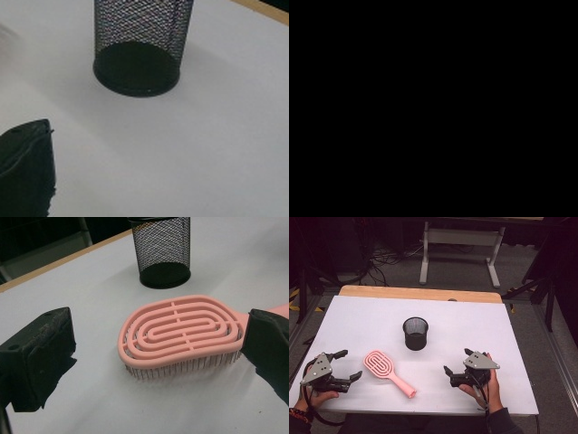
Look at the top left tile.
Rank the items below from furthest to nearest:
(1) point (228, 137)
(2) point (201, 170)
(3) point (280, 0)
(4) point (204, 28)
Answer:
(3) point (280, 0), (4) point (204, 28), (1) point (228, 137), (2) point (201, 170)

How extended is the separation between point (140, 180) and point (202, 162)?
0.049 m

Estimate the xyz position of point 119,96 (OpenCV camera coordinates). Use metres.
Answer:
(-0.021, -0.011, 0.265)

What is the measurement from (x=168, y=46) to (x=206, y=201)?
0.395 ft

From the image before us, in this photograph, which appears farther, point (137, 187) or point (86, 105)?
point (86, 105)

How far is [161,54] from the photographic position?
0.793 ft

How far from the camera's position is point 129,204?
0.190m

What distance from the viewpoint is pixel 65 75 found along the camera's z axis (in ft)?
0.910

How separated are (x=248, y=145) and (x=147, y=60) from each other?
4.18 inches

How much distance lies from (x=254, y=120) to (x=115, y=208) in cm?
14.4

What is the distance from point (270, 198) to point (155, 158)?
3.33 inches

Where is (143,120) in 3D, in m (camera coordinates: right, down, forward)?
(-0.001, 0.010, 0.245)

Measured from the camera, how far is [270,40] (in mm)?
368

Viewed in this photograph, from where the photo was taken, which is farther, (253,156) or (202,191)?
(253,156)

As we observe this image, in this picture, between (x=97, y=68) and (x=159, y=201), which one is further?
(x=97, y=68)

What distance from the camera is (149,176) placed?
20.7cm

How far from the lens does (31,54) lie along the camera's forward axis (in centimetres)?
29.5

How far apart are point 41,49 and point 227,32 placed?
8.65 inches

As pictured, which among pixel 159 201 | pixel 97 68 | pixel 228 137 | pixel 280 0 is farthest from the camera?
pixel 280 0

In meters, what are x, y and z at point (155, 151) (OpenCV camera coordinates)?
(0.009, 0.032, 0.223)

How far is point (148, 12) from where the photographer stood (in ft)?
0.700

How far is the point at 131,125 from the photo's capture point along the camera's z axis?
240mm

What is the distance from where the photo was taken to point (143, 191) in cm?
19.8
